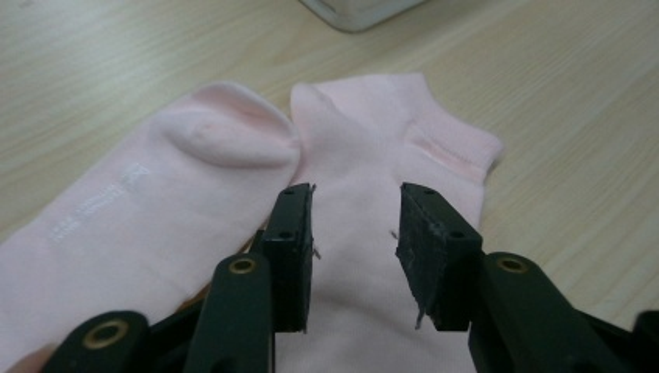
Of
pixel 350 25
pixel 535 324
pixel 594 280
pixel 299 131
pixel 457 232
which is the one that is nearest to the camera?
pixel 535 324

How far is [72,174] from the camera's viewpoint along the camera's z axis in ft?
0.500

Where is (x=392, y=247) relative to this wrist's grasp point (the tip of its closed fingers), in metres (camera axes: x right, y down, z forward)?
(0.016, 0.017, 0.021)

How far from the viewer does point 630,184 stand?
150 millimetres

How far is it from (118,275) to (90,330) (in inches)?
3.32

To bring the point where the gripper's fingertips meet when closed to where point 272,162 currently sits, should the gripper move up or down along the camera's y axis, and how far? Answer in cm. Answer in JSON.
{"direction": "up", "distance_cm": 1.9}

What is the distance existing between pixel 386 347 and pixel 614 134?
153mm

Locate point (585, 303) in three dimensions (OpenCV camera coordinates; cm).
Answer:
(9.4, 4.3, 12.3)

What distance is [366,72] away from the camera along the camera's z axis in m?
0.188

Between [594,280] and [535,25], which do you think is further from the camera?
[535,25]

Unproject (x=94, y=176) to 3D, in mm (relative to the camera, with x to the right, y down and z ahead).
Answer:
(-106, -5, 151)

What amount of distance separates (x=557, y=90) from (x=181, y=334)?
8.12 inches

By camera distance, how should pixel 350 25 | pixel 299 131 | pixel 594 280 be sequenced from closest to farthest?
1. pixel 594 280
2. pixel 299 131
3. pixel 350 25

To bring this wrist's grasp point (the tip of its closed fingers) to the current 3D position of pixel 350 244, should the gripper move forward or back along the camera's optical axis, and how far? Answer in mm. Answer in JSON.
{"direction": "forward", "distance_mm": 22}

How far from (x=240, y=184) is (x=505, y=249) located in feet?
0.375

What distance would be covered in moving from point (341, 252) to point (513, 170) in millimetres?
89

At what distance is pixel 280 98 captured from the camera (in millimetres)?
177

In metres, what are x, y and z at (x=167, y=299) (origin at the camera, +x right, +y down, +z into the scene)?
(-0.060, 0.042, 0.124)

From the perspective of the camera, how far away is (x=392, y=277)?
129 millimetres

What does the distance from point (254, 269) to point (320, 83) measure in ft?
0.450

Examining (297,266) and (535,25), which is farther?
(535,25)

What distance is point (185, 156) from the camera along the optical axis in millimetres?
158

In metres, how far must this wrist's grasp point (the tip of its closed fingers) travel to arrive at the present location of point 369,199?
0.033

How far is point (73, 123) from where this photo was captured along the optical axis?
0.553 ft

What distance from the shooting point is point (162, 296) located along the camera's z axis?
0.125m

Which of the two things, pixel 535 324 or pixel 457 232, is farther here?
pixel 457 232

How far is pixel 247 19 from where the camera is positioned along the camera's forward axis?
0.213 meters
